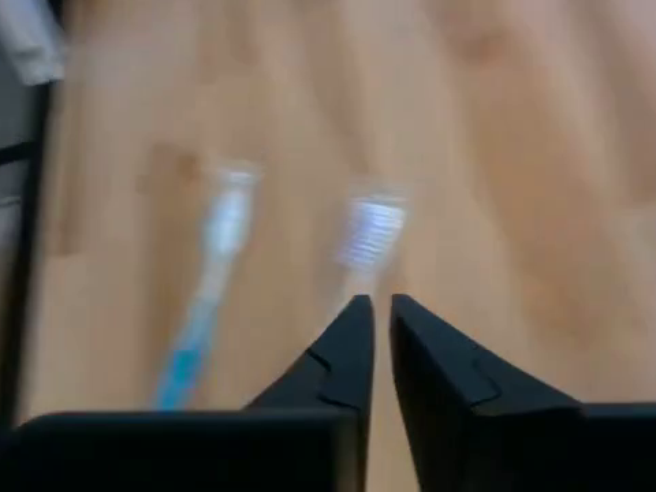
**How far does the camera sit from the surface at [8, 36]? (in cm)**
The surface at [8, 36] sits about 29cm away.

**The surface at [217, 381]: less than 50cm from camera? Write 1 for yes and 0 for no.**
1

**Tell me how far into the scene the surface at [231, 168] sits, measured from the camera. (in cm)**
Its depth is about 23cm.

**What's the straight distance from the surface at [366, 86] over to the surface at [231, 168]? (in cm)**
About 8cm apart.

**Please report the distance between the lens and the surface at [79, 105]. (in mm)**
Maybe 276mm.

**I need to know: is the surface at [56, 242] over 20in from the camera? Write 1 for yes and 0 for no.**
0

